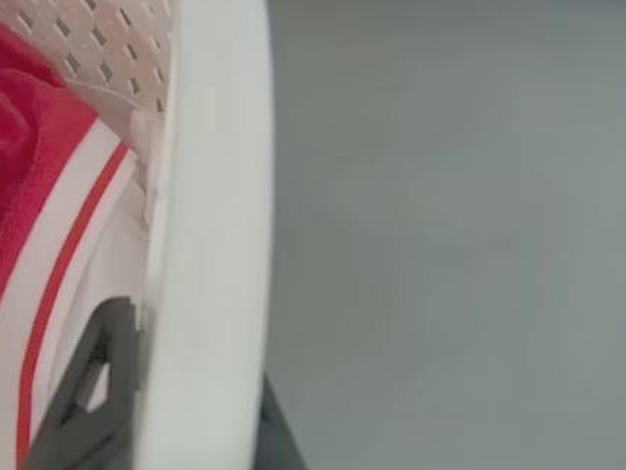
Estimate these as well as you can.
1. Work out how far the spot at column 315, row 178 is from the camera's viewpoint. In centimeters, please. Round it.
I'd estimate 22 cm.
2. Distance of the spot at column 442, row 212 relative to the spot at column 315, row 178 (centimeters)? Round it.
Around 4 cm, point to point.
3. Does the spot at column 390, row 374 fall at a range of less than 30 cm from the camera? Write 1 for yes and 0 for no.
1
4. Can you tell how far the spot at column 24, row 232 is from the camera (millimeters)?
Estimated at 154 mm.
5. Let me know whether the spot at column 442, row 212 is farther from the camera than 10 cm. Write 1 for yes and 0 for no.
1
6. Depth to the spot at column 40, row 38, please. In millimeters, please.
Roughly 169 mm from the viewpoint.
